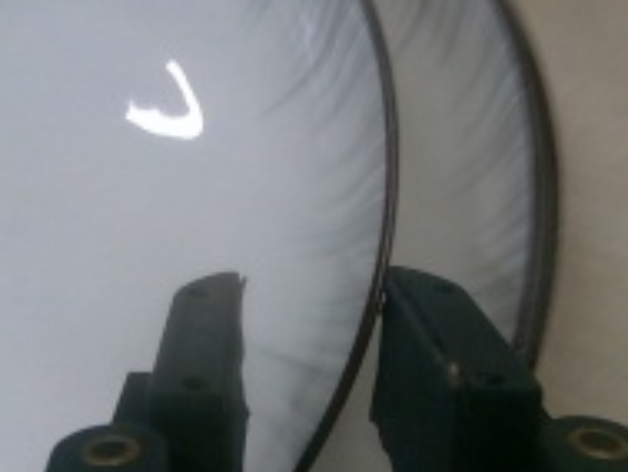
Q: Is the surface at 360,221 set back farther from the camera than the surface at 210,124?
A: no
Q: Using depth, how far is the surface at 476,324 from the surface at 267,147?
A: 81 mm
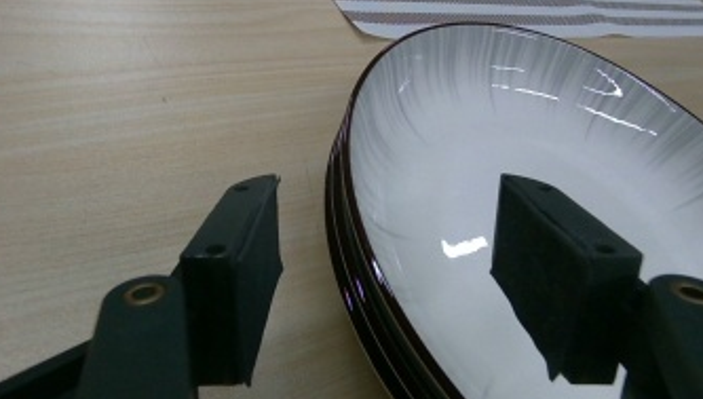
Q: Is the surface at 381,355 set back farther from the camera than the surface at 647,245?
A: no
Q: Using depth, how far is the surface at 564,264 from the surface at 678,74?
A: 359 mm
